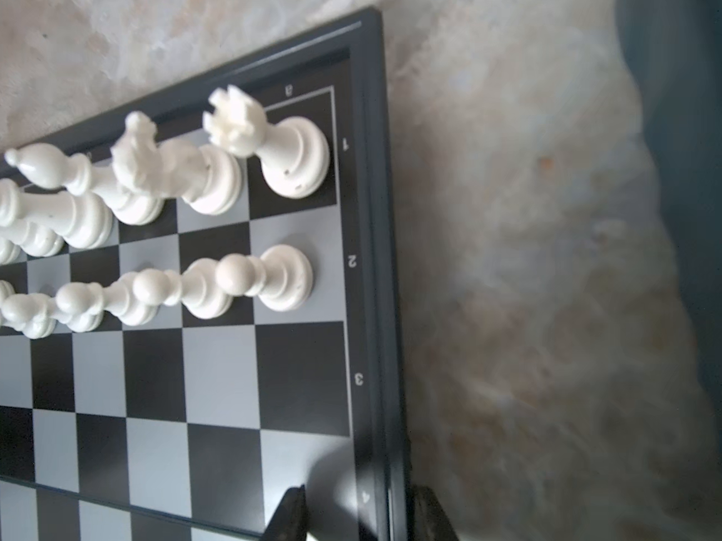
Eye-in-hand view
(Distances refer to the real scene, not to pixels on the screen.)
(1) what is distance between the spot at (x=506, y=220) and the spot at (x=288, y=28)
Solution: 3.7 inches
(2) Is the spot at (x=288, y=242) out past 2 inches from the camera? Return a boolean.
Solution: true
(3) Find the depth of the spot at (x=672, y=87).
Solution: 3.4 inches
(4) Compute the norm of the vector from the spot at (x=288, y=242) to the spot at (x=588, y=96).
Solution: 3.3 inches
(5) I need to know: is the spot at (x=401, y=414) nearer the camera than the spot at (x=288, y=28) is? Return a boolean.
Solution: true
